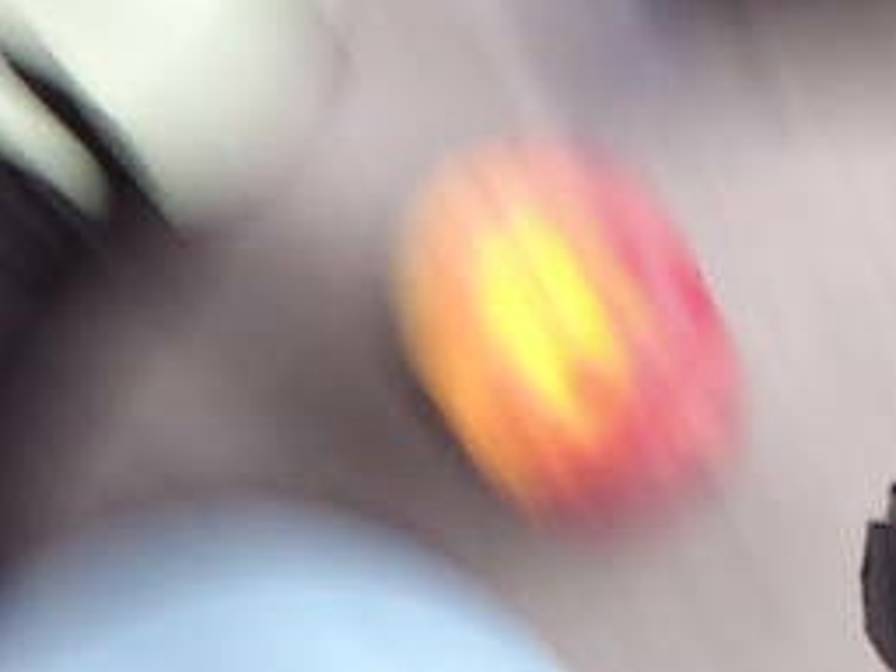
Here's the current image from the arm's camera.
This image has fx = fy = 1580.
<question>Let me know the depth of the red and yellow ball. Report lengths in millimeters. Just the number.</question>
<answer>371</answer>
